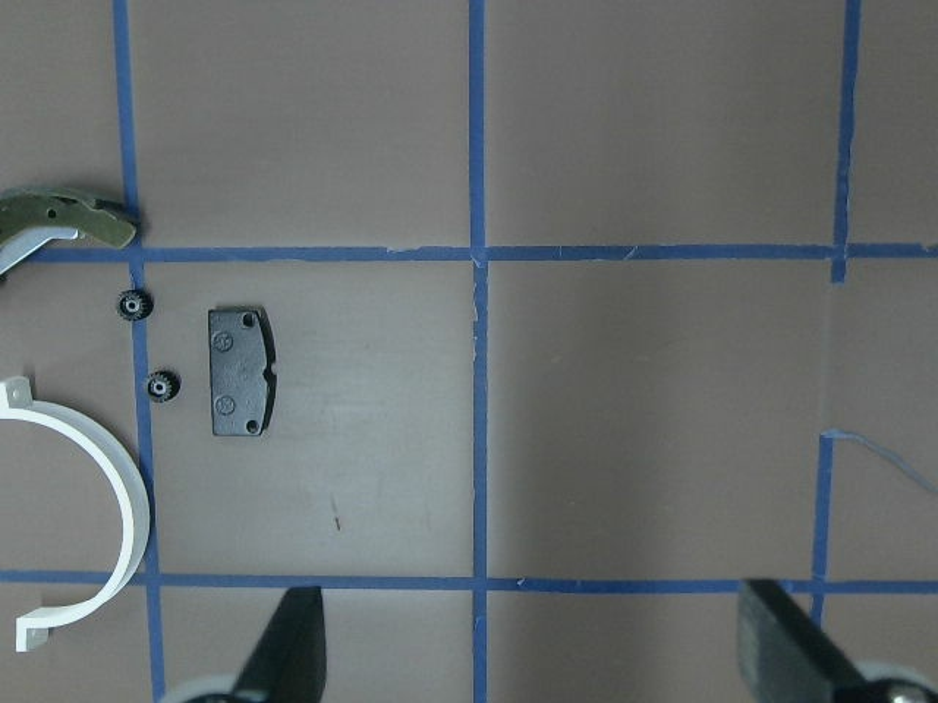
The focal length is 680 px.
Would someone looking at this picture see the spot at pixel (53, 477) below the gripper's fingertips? No.
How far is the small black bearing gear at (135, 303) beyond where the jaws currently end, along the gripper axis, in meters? Still 0.31 m.
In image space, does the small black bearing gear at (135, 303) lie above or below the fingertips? The small black bearing gear at (135, 303) appears above the fingertips in the shot.
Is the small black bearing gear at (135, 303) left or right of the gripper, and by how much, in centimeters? 24 cm left or so.
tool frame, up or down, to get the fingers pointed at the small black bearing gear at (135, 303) You'd move up.
